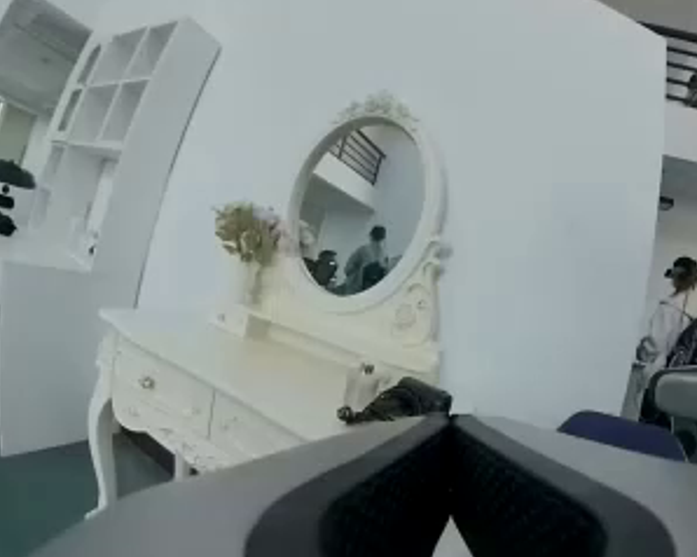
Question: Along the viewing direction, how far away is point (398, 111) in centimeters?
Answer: 101.0

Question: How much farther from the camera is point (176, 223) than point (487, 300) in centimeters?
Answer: 59.3

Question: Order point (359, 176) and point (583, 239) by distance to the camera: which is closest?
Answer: point (583, 239)

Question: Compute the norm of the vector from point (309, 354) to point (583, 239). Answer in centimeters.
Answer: 85.6

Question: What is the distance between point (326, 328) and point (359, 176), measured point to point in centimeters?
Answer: 49.7

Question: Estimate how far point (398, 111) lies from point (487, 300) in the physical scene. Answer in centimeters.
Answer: 63.6

